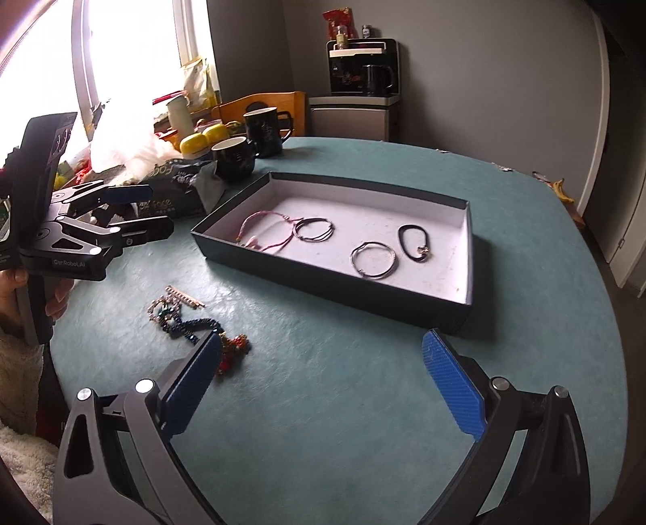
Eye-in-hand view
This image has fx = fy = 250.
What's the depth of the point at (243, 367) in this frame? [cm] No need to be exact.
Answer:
18 cm
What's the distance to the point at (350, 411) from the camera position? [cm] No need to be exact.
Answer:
15 cm
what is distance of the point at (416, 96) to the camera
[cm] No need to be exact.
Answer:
106 cm
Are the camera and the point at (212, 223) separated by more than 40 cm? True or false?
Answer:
False
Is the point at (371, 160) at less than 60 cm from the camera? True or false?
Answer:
True
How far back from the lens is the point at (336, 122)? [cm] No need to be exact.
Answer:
106 cm
